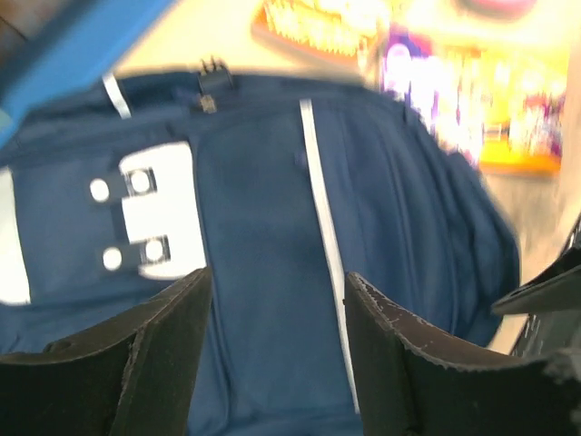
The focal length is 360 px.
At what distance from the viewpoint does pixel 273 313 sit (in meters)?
0.266

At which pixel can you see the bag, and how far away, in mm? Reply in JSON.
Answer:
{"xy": [263, 227], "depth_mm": 276}

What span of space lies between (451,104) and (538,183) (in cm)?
12.6

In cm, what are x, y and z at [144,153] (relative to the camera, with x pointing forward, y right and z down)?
(30.1, -13.0, -5.7)

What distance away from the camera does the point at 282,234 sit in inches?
10.72

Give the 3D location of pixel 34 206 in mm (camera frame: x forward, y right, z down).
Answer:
(292, -219, -12)

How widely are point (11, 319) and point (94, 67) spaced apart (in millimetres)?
258

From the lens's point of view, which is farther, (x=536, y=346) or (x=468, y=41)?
(x=468, y=41)

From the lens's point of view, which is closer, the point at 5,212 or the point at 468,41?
the point at 5,212

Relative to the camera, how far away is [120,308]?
0.931 ft

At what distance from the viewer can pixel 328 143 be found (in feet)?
0.941

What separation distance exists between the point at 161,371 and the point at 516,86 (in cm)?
42.3

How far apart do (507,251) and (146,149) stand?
1.009 feet

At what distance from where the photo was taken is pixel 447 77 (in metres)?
0.365

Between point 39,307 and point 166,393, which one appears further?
point 39,307

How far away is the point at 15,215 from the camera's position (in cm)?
29.1

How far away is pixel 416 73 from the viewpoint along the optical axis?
14.39 inches

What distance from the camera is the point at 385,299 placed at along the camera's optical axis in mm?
110
